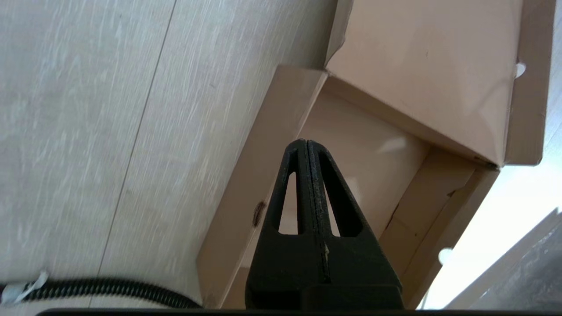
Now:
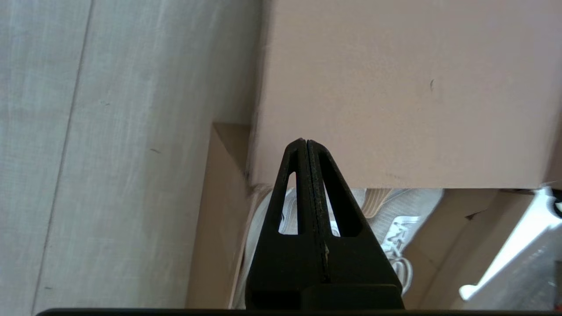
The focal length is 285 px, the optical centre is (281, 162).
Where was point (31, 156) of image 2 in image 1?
[132, 80]
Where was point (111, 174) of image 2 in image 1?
[181, 101]
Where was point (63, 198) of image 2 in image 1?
[147, 116]
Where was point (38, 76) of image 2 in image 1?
[145, 22]
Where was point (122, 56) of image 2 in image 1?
[197, 12]
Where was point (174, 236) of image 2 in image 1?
[220, 161]
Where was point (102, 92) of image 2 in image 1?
[182, 37]
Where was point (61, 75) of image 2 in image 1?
[158, 23]
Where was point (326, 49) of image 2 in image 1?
out of view
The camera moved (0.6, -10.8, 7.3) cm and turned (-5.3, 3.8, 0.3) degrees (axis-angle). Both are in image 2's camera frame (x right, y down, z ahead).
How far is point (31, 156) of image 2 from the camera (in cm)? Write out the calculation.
In image 1: (132, 80)
Lens distortion: small
Without the rotation = (132, 80) rotated by (5.3, -3.8, -0.3) degrees = (101, 48)
Disparity in y = 48 - 156 = -108 px
Pixels from centre = 48 - 162 = -114 px
Depth = (focal length * move down - pixels from centre * move ahead) / disparity = (285 * (-10.8) - (-114) * 7.3) / (-108) = (-3078 - (-832.2)) / (-108) = -2245.8 / (-108) = 20.8 cm
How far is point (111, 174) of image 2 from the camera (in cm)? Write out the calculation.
In image 1: (181, 101)
Lens distortion: small
Without the rotation = (181, 101) rotated by (5.3, -3.8, -0.3) degrees = (156, 71)
Disparity in y = 71 - 174 = -103 px
Pixels from centre = 71 - 162 = -91 px
Depth = (focal length * move down - pixels from centre * move ahead) / disparity = (285 * (-10.8) - (-91) * 7.3) / (-103) = (-3078 - (-664.3)) / (-103) = -2413.7 / (-103) = 23.4 cm
